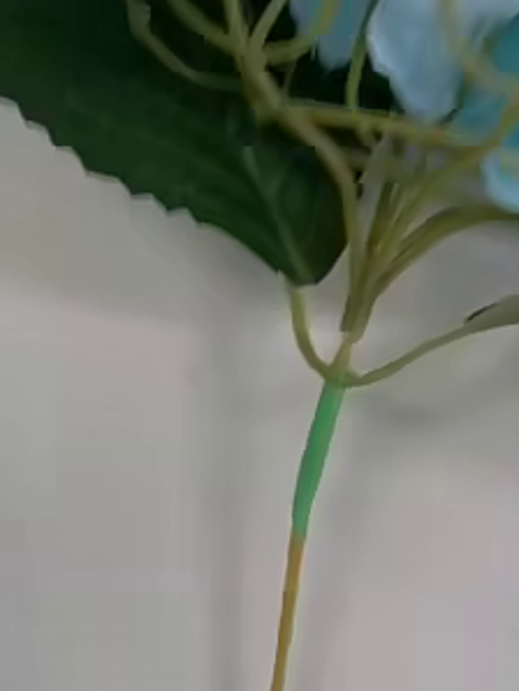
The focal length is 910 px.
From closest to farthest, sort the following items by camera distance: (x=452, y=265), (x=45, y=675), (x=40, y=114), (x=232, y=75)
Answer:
(x=40, y=114) → (x=232, y=75) → (x=452, y=265) → (x=45, y=675)

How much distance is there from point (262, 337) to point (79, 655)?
8.8 cm

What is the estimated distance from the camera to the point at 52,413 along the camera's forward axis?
198 millimetres

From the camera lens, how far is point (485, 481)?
19.5cm

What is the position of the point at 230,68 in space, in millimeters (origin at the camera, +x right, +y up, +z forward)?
(-5, 47, 162)

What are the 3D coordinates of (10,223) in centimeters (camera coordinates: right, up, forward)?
(-5.3, 2.6, 19.1)

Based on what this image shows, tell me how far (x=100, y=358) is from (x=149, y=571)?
1.98 inches

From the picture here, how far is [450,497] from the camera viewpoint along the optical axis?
0.20 m

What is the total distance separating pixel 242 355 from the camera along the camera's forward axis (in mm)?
193

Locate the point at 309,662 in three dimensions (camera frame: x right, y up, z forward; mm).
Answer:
(12, -72, 204)

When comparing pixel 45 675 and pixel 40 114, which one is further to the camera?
pixel 45 675

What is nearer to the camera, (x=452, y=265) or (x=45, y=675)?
(x=452, y=265)

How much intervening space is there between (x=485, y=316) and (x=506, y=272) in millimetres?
11

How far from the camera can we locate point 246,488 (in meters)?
0.20

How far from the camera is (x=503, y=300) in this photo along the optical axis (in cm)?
18.7

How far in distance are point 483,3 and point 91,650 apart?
0.16m

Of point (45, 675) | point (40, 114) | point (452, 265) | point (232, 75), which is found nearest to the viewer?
point (40, 114)

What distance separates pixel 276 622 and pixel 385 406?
0.06 m

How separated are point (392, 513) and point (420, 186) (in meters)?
0.08

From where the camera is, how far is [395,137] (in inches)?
5.95

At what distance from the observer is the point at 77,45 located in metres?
0.15

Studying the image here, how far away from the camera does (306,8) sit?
0.14m

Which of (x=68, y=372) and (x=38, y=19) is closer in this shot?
(x=38, y=19)
